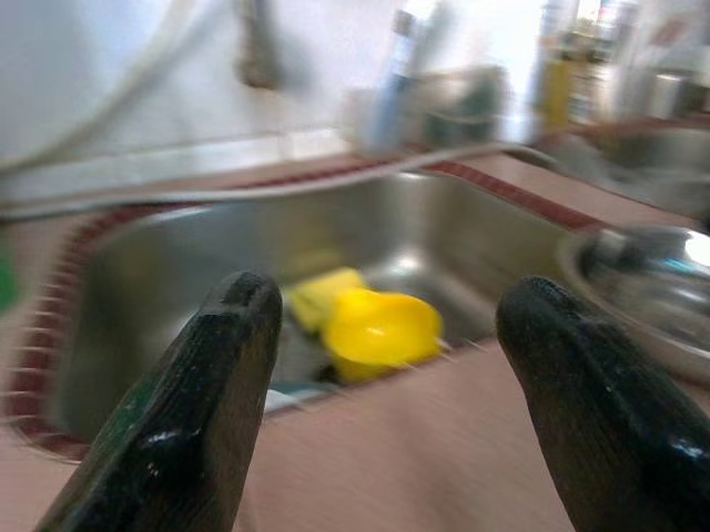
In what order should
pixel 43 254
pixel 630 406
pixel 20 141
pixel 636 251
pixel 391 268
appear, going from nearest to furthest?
pixel 630 406, pixel 636 251, pixel 43 254, pixel 20 141, pixel 391 268

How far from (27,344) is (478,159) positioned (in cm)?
48.1

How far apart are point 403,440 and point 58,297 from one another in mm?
263

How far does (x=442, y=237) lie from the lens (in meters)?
0.559

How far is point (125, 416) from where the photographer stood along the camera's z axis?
0.060m

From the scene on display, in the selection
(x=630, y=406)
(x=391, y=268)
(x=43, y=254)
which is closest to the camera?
(x=630, y=406)

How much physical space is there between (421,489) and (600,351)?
0.120m

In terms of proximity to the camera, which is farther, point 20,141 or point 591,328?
point 20,141

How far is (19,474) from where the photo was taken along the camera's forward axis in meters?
0.179

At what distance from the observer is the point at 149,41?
0.462m

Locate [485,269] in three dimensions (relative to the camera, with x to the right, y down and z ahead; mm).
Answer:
(142, 7, 504)

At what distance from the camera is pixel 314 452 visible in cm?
18.3

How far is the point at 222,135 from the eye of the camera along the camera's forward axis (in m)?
0.534

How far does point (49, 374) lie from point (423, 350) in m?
0.284

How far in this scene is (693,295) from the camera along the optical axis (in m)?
0.270

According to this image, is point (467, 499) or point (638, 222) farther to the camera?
point (638, 222)

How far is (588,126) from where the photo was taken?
26.96 inches

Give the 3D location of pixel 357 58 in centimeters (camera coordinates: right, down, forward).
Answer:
(-0.2, -25.8, 56.0)

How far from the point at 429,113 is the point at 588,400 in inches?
19.78

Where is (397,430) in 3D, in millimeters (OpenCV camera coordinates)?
(16, 72, 192)

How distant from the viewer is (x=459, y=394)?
0.687ft

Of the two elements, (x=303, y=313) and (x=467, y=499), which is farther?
(x=303, y=313)

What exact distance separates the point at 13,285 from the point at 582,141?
656 mm
